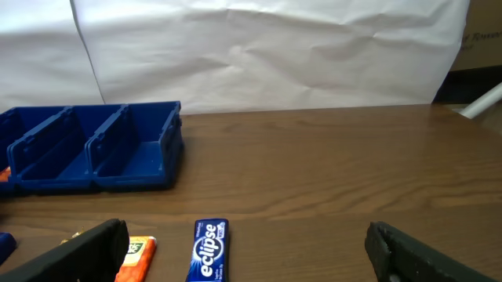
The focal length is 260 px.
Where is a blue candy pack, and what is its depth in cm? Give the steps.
Pixel: (209, 251)
Edge pixels: (192, 249), (228, 251)
Size in the image = √((228 - 192)² + (251 - 249)²) = 36 px
Physical size ≈ 3.6 cm
Depth = focal length · physical size / size in the image = 260 · 3.6 / 36 = 26.0 cm
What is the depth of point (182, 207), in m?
0.351
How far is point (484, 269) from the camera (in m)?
0.264
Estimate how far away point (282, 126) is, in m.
0.559
